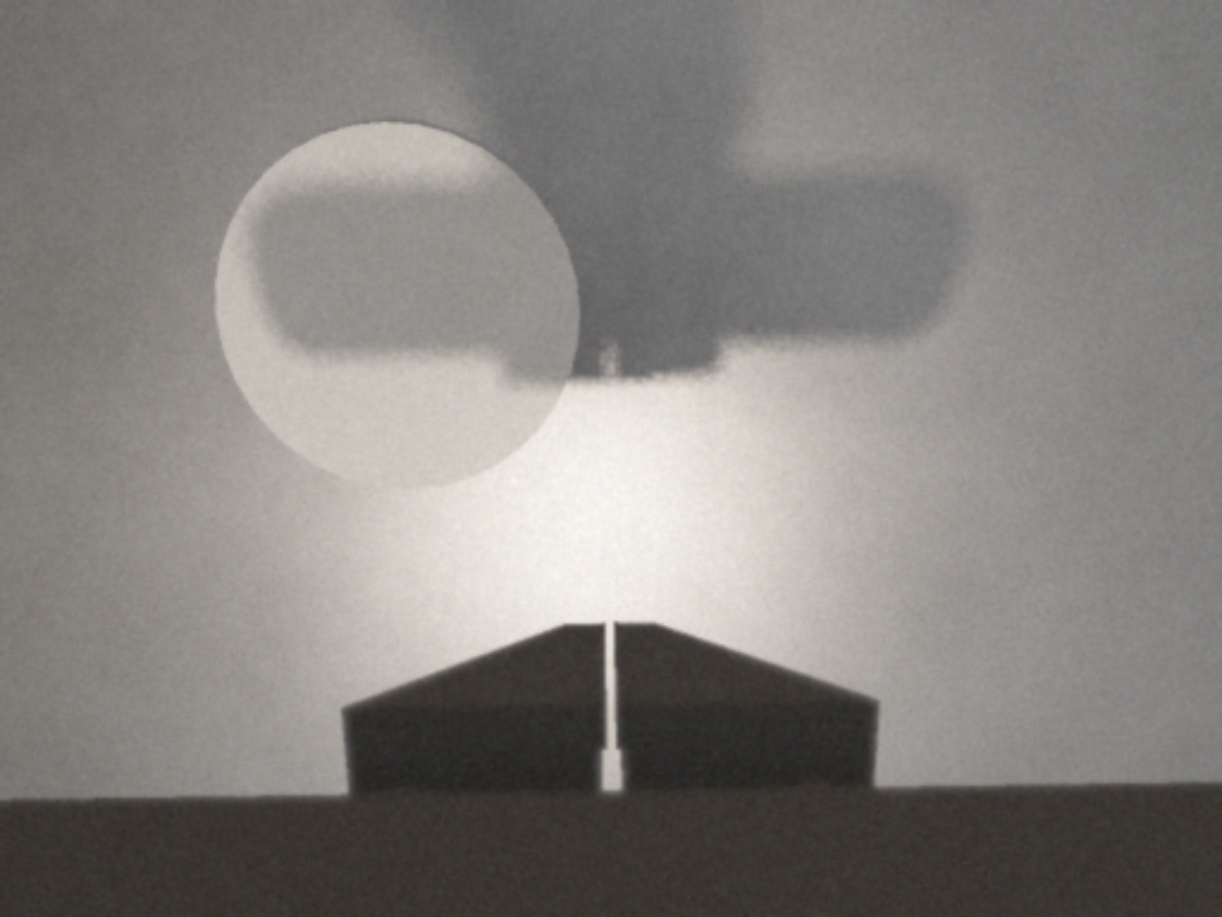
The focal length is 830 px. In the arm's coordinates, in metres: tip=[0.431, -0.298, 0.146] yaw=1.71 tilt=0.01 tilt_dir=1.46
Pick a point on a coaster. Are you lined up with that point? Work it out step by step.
Coaster: at (397, 306)
Going straight down, the gripper lands at: (602, 482)
Error right in the image ~ -0.049 m
Error up in the image ~ 0.045 m
Image right, in the arm's axes = (cos(yaw), sin(yaw)) = (cos(1.71), sin(1.71)) = (-0.139, 0.990)
Image up, in the arm's axes = (-sin(yaw), cos(yaw)) = (-0.990, -0.139)
Move = error right * image right + error up * image up = -0.049 * (-0.139, 0.990) + 0.045 * (-0.990, -0.139) = (-0.038, -0.055) m
Goal = tip + move = (0.431, -0.298) + (-0.038, -0.055) = (0.393, -0.353) m
Length of the move = sqrt((-0.038)**2 + (-0.055)**2) = 0.067 m
Lined up (within 0.02 m)? 0.067 >= 0.02, so no
